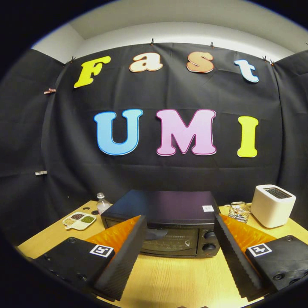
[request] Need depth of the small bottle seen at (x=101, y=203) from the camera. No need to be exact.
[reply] 48 cm
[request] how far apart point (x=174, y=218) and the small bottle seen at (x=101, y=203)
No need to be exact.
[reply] 31 cm
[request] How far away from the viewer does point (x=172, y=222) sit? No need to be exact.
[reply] 29 cm
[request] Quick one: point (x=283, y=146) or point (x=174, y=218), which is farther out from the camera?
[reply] Point (x=283, y=146)
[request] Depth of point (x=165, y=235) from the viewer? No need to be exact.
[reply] 29 cm
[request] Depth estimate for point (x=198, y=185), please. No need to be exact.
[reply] 81 cm
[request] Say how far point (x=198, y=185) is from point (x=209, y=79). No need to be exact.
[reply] 83 cm
